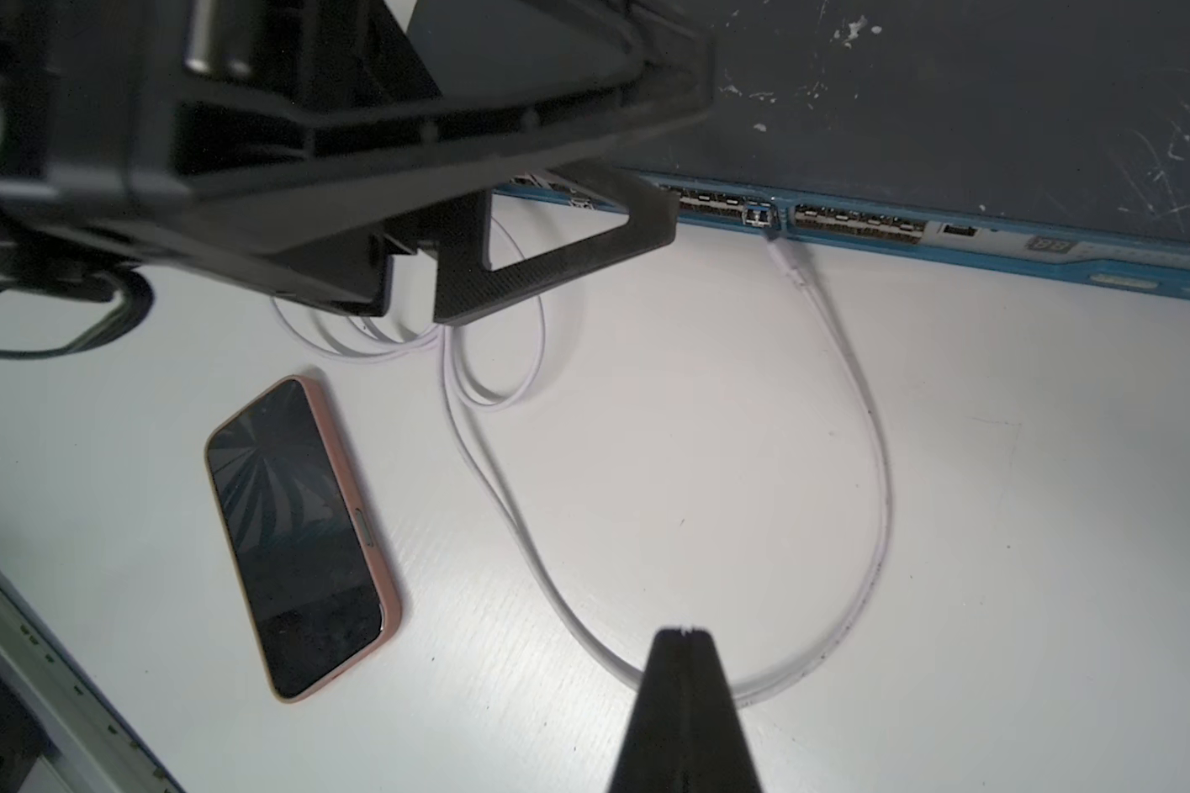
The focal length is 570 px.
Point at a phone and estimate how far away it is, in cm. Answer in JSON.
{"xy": [314, 572], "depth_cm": 29.6}
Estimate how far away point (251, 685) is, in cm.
29.9
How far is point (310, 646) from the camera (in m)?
0.288
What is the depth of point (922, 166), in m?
0.242
